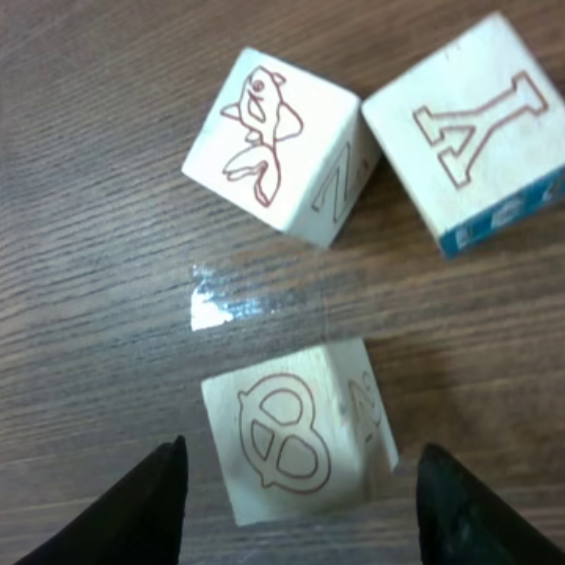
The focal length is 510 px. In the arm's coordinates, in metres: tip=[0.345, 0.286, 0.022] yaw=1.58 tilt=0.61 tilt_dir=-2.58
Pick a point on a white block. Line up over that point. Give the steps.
White block: pixel (273, 145)
Where the gripper would land: (300, 468)
Gap right in the picture ≈ -0.006 m
Gap up in the picture ≈ 0.063 m
Picture right, in the arm's axes = (cos(yaw), sin(yaw)) = (cos(1.58), sin(1.58)) = (-0.009, 1.000)
Picture up, in the arm's axes = (-sin(yaw), cos(yaw)) = (-1.000, -0.009)
Move = gap right × picture right + gap up × picture up = -0.006 × (-0.009, 1.000) + 0.063 × (-1.000, -0.009) = (-0.063, -0.007) m
Target = tip + move = (0.345, 0.286) + (-0.063, -0.007) = (0.282, 0.279) m
Distance to move = √((-0.063)² + (-0.007)²) = 0.063 m
Already lined up (within 0.02 m)? 0.063 ≥ 0.02, so no
